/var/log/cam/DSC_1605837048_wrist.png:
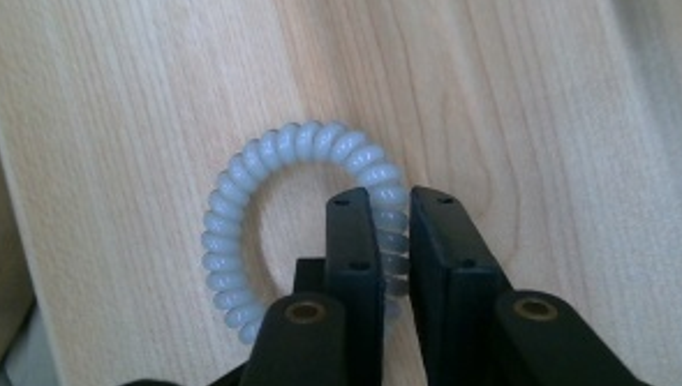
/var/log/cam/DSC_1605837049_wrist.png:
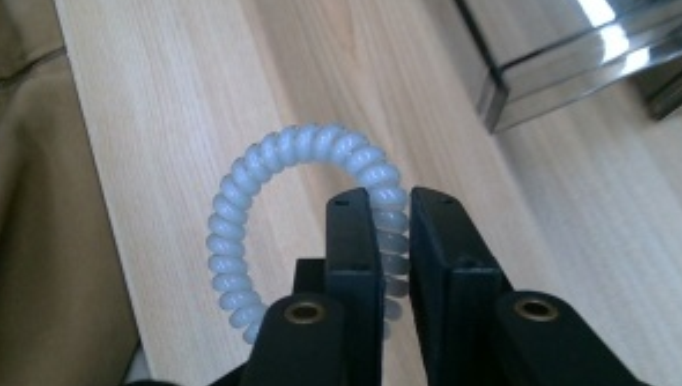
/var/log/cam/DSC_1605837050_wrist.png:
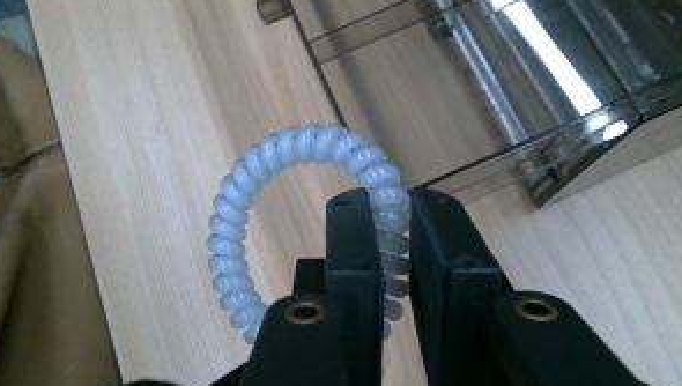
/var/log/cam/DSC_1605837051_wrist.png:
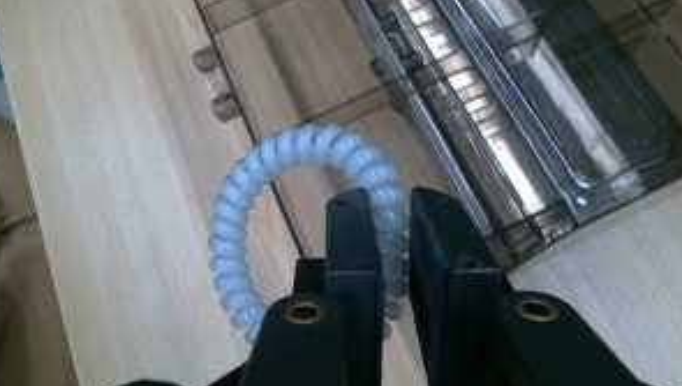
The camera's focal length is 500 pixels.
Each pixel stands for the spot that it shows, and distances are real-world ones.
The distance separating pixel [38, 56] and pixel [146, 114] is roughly 0.089 m.
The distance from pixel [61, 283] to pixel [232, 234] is 0.219 m.
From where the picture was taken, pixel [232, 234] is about 0.106 m away.
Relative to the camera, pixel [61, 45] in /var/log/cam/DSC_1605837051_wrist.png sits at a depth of 0.324 m.
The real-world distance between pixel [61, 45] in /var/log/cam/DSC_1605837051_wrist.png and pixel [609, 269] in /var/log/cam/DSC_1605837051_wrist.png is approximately 0.353 m.
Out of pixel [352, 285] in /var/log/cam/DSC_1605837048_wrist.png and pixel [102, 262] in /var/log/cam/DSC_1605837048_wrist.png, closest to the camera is pixel [352, 285] in /var/log/cam/DSC_1605837048_wrist.png.
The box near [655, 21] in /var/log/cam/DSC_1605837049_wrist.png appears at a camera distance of 0.114 m.
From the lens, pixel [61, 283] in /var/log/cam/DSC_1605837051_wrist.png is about 0.276 m away.
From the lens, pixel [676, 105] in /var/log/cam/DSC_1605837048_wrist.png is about 0.120 m away.
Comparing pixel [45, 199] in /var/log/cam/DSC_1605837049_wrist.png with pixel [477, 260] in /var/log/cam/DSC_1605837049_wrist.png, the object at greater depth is pixel [45, 199] in /var/log/cam/DSC_1605837049_wrist.png.
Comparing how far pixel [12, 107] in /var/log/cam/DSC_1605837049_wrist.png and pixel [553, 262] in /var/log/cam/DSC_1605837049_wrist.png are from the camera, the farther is pixel [12, 107] in /var/log/cam/DSC_1605837049_wrist.png.
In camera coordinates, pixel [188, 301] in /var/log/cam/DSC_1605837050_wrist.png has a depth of 0.253 m.
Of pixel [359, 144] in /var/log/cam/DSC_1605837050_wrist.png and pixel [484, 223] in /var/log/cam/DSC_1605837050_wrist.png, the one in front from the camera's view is pixel [359, 144] in /var/log/cam/DSC_1605837050_wrist.png.
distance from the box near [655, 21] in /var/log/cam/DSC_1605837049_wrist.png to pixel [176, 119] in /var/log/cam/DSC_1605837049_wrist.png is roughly 0.179 m
